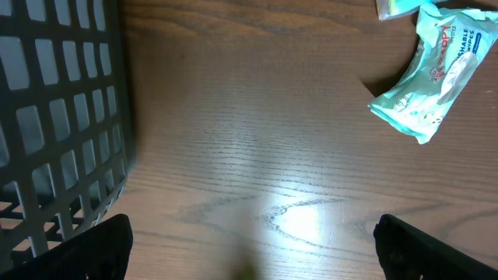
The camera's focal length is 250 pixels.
Quick check: fingertips to the teal wipes packet at (457,32), along the approach axis, how far, in centimeters?
14.4 centimetres.
How much do the fingers need to go left or right to get in line with the teal wipes packet at (457,32), in centimeters?
16.3 centimetres to the right.
I'm the arm. In my wrist camera, how far is the teal wipes packet at (457,32) above or below where I'm pointing, in centimeters?
6.2 centimetres up.
